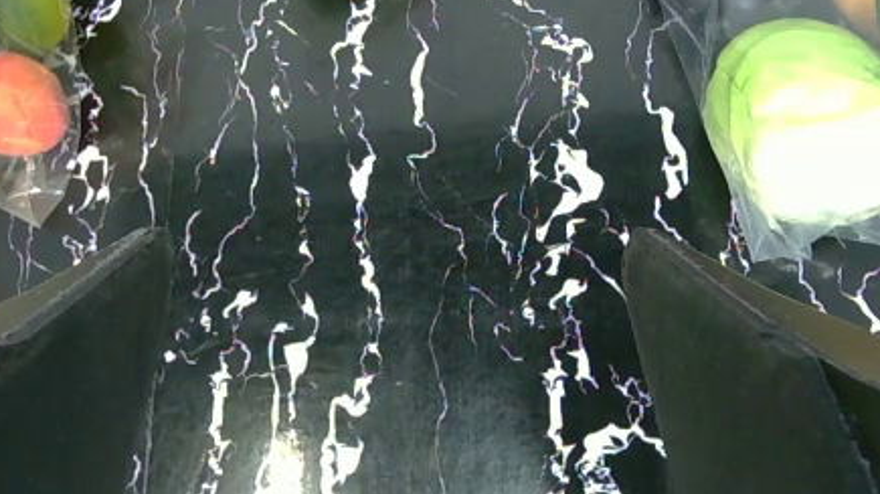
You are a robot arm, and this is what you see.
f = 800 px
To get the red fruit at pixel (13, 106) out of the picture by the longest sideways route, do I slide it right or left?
right
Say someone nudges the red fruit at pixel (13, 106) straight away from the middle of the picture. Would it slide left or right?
left
